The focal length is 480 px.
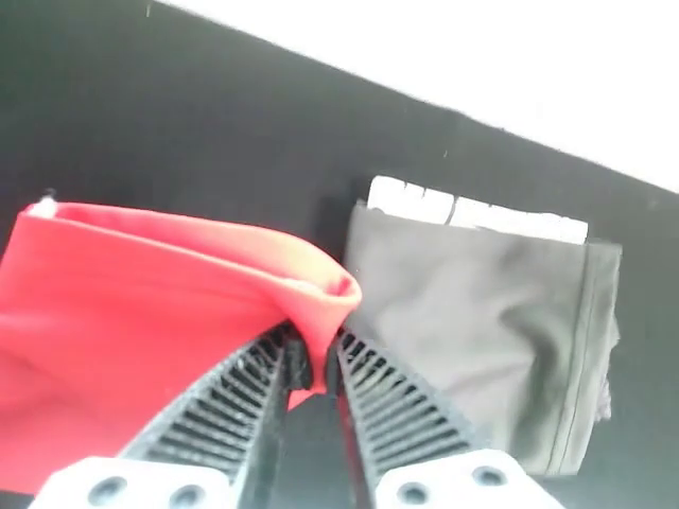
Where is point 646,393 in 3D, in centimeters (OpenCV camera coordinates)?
(22.2, 10.6, 36.6)

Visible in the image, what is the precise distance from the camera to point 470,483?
0.248ft

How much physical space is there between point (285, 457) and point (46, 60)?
343 mm

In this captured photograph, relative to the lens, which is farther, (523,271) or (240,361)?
(523,271)

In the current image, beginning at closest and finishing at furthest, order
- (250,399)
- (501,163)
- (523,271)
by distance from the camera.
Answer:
(250,399)
(523,271)
(501,163)

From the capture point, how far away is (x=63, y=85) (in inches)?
14.24

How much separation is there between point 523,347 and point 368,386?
0.724 ft

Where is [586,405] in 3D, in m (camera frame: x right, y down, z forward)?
(0.138, 0.090, 0.286)

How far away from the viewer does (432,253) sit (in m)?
0.310

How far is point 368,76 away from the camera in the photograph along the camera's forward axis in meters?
0.446

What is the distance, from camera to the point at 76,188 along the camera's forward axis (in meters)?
0.332

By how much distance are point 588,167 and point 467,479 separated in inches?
17.37

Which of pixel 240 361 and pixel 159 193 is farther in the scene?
pixel 159 193

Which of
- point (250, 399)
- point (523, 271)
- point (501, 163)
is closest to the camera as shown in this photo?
point (250, 399)

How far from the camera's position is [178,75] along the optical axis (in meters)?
0.390

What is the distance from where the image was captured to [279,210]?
36.1 cm

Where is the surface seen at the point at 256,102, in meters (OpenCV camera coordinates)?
(-0.082, -0.126, 0.397)

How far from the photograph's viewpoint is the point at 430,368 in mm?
278

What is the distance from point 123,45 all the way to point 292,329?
36.3 centimetres

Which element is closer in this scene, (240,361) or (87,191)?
(240,361)

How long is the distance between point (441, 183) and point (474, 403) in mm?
192

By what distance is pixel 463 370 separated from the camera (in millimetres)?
284

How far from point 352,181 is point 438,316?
14.5 centimetres
